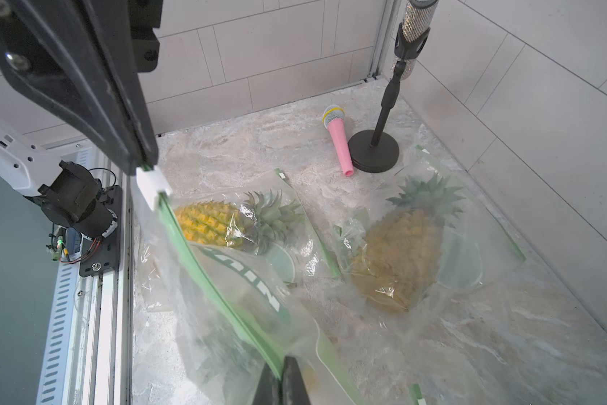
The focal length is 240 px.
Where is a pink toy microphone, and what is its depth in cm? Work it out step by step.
Pixel: (333, 116)
Opposite edges: (331, 105), (342, 171)
Size in the image = √((342 − 331)² + (171 − 105)²) = 67 px
True size ≈ 15.8 cm
Distance = focal length × true size / size in the image = 240 × 15.8 / 67 = 56.6 cm
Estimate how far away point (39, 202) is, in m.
0.40
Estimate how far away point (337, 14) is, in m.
0.62
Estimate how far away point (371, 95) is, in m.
0.68
